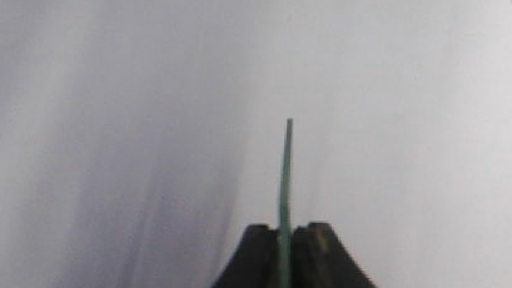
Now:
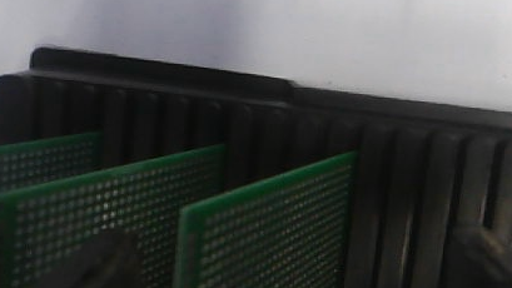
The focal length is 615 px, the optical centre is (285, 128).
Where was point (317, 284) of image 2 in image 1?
out of view
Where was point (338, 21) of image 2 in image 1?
out of view
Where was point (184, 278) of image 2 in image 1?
out of view
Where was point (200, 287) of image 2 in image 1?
out of view
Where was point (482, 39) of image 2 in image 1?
out of view
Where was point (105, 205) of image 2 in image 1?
out of view
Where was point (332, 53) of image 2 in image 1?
out of view
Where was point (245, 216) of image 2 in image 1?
out of view
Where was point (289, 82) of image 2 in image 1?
out of view
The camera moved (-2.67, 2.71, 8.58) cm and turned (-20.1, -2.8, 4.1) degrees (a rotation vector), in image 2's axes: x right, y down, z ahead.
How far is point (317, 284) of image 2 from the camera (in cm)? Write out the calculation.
Same point in image 1: out of view, so can't triangulate
Depth by eye ≈ 16.7 cm
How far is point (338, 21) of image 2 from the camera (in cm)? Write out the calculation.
Same point in image 1: out of view, so can't triangulate
Depth by eye ≈ 20.6 cm
